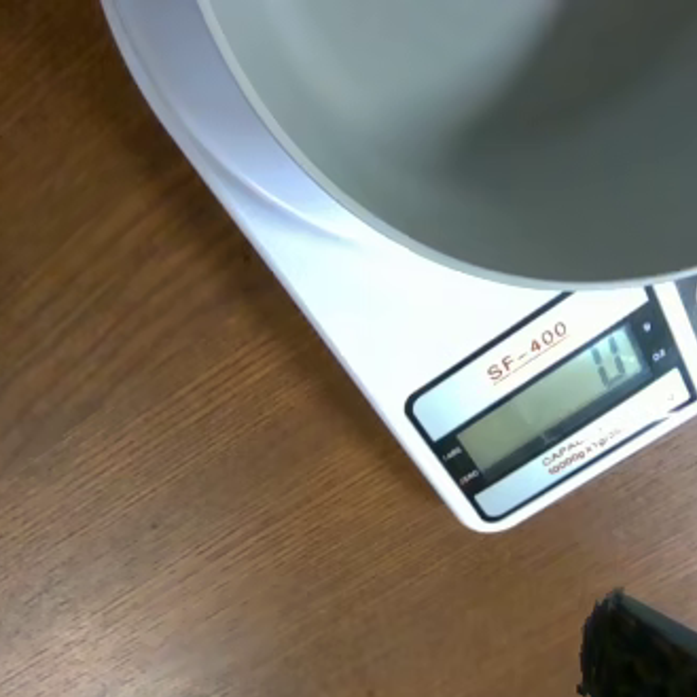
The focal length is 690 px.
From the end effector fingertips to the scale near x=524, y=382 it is 113 millimeters.
